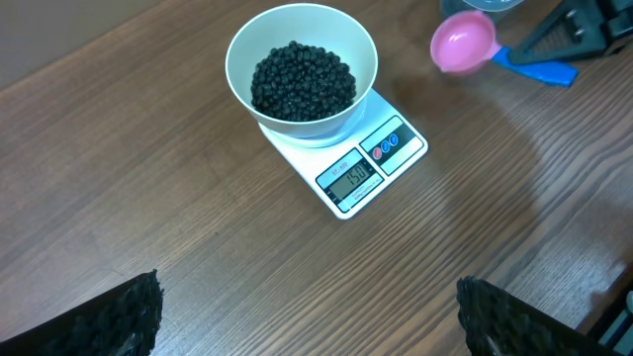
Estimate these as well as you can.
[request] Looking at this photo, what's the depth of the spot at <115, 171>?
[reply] About 41.8 cm.
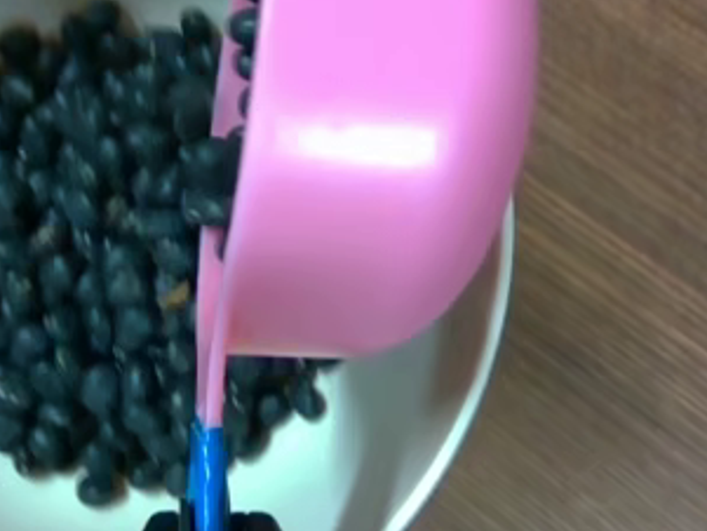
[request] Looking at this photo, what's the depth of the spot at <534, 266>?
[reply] About 24.1 cm.
